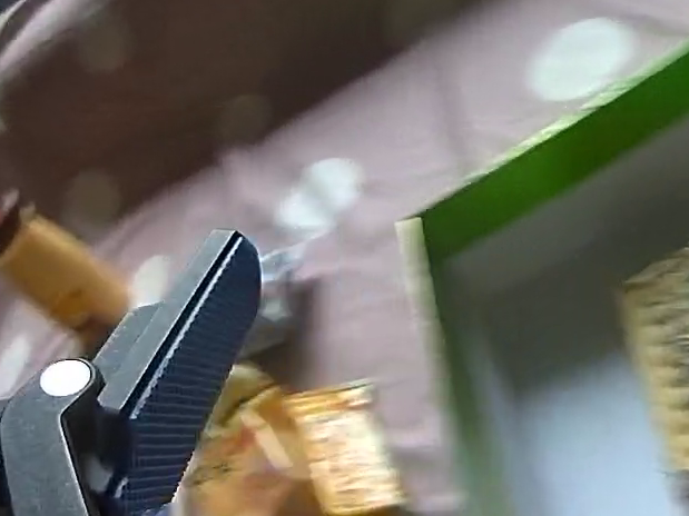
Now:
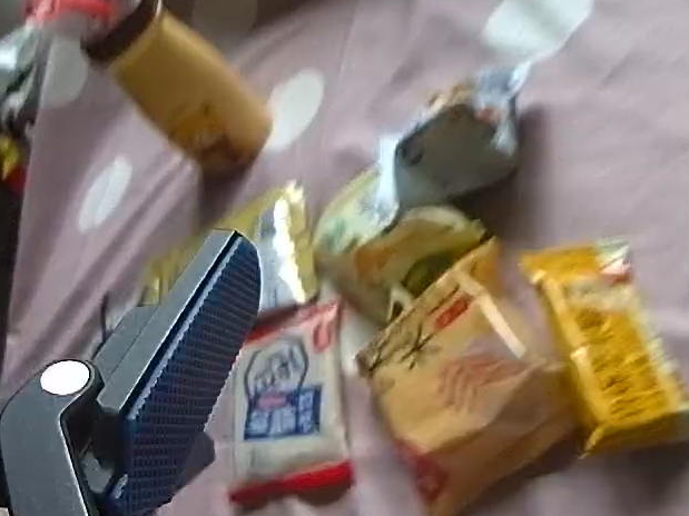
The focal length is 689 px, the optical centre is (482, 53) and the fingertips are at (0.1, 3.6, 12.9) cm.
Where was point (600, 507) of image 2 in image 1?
out of view
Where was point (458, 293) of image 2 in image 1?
[242, 427]
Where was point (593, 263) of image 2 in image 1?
[339, 399]
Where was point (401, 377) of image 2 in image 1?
[213, 490]
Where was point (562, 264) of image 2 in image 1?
[316, 401]
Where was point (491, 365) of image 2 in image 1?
[268, 477]
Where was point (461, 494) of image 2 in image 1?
out of view
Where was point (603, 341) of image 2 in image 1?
[341, 456]
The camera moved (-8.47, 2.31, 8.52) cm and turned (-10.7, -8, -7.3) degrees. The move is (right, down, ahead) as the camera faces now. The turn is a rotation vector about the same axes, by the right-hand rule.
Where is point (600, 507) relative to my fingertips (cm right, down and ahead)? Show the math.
Match in image 1: out of view, so can't triangulate
Depth by eye ≈ 19.1 cm
Right of the camera ≈ 3.9 cm
Down from the camera ≈ 15.2 cm
Offset = (right, down, depth) - fingertips = (3.9, 15.2, 19.1) - (0.1, 3.6, 12.9) = (3.8, 11.6, 6.2) cm
Between the fingers? no
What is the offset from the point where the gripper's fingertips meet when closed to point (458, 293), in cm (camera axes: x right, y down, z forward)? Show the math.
Match in image 1: (242, 427)
Lens distortion: too large to triangulate
Depth by eye ≈ 25.3 cm
Right of the camera ≈ -1.0 cm
Down from the camera ≈ 9.2 cm
Offset = (right, down, depth) - fingertips = (-1.0, 9.2, 25.3) - (0.1, 3.6, 12.9) = (-1.1, 5.6, 12.4) cm
Between the fingers? no
